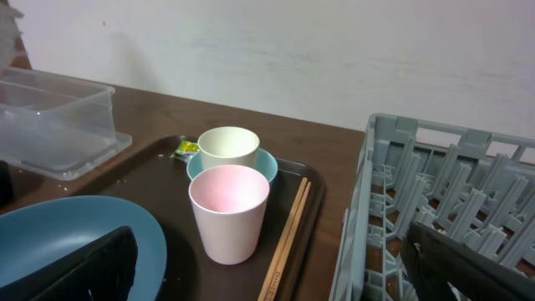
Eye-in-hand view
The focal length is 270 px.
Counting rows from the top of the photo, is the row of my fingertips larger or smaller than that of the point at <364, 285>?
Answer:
smaller
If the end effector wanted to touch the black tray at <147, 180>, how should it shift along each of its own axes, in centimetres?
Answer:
left by 17.6 centimetres, down by 13.7 centimetres, forward by 27.2 centimetres
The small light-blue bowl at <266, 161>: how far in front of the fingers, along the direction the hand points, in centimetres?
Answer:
26.6 centimetres
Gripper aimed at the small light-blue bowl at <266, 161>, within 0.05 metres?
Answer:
no
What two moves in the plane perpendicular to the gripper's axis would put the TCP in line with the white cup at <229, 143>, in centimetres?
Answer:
left by 4.8 centimetres, down by 7.0 centimetres
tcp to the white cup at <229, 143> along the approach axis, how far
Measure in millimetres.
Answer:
256 millimetres
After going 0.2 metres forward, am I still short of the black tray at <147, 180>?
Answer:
yes
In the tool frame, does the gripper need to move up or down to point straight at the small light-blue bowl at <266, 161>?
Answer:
down
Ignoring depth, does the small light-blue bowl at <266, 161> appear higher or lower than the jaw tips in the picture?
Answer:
higher
